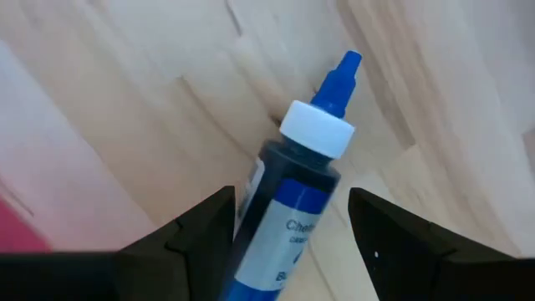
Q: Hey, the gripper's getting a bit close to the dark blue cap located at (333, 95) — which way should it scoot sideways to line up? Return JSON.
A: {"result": "right"}
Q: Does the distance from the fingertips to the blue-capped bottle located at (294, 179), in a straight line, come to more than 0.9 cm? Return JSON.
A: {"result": true}
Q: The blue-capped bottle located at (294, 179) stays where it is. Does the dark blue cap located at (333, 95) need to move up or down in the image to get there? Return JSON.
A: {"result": "down"}
